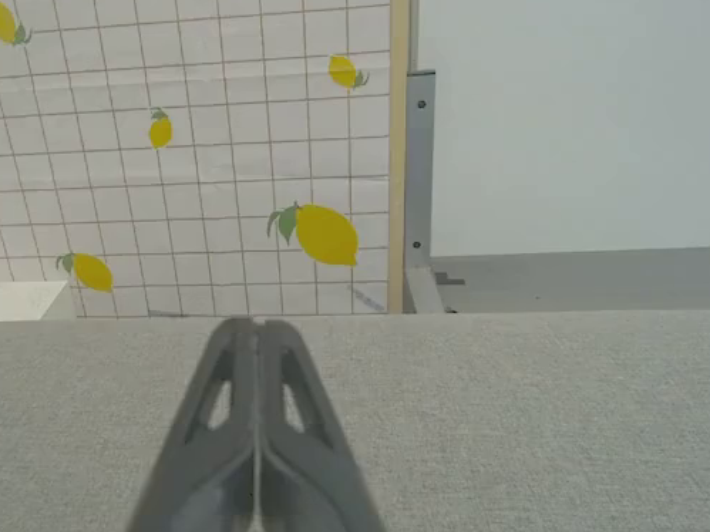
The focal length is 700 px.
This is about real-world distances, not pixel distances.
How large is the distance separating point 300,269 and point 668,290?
1.825 feet

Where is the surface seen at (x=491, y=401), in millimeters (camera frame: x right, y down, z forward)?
(64, 65, 350)

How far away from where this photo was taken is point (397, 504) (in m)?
0.281

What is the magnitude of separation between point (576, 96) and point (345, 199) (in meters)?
0.366

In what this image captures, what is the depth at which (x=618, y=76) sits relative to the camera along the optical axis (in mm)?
999

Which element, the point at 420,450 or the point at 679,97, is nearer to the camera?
the point at 420,450

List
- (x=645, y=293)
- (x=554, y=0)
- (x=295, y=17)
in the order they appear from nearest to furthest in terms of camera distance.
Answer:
(x=295, y=17) < (x=554, y=0) < (x=645, y=293)

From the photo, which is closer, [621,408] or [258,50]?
[621,408]

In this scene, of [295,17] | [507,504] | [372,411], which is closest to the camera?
[507,504]

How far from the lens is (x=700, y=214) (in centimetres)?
108.9

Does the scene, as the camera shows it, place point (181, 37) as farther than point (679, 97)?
No

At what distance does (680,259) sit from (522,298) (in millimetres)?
227

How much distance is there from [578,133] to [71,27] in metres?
0.686

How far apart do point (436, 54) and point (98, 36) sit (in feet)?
1.464

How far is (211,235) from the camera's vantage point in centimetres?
89.8

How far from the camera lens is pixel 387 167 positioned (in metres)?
0.859

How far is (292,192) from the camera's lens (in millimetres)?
873

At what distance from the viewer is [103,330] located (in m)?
0.411

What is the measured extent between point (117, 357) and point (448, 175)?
74.5cm

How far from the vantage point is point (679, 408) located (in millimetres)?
349

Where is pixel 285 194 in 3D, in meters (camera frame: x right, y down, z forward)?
(-0.086, -0.089, 0.872)

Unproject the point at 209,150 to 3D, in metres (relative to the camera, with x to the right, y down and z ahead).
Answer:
(-0.177, -0.143, 0.846)

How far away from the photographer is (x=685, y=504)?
0.291 m
